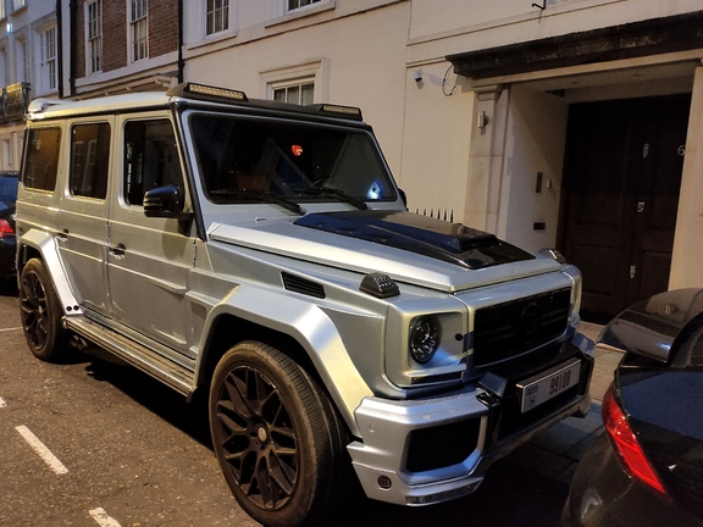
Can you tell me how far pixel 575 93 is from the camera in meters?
7.39

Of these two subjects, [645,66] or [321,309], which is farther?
[645,66]

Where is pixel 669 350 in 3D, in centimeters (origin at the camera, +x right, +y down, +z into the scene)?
(142, 39, 258)

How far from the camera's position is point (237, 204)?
10.8 ft

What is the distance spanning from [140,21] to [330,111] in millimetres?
11362

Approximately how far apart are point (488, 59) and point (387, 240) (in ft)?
15.4

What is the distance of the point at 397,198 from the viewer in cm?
420

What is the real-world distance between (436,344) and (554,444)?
77.7 inches

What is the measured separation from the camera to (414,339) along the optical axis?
2.31 metres

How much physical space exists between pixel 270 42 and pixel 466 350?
29.4 ft

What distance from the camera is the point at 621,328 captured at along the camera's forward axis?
2.96 metres

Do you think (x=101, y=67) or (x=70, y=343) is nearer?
(x=70, y=343)

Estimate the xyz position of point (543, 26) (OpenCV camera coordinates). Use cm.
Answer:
(218, -270, 653)

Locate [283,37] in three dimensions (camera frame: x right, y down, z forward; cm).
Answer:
(-116, -389, 977)

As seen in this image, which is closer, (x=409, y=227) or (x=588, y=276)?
(x=409, y=227)

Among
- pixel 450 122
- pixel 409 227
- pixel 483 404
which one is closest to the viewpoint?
pixel 483 404

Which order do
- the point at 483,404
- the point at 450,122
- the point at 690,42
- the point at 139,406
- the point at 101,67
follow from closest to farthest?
the point at 483,404 < the point at 139,406 < the point at 690,42 < the point at 450,122 < the point at 101,67

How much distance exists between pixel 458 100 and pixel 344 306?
18.5 ft

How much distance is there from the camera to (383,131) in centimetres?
832

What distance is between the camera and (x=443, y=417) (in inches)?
87.8

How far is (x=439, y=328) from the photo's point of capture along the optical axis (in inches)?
93.2

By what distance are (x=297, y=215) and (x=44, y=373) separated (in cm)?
289

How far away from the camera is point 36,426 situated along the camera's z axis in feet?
12.3
